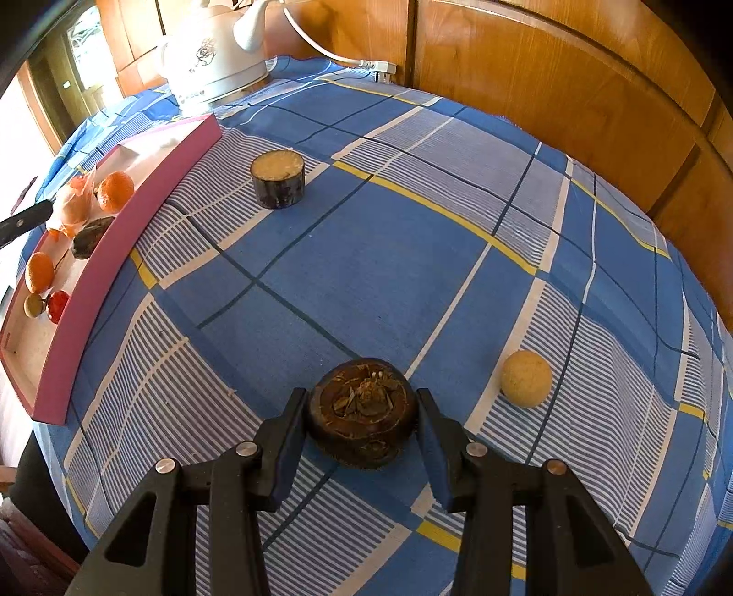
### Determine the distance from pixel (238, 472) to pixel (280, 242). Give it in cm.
13.1 centimetres

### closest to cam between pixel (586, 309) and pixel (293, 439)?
pixel (293, 439)

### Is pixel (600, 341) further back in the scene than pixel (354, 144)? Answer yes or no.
no

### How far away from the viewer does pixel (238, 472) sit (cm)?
6.2 centimetres

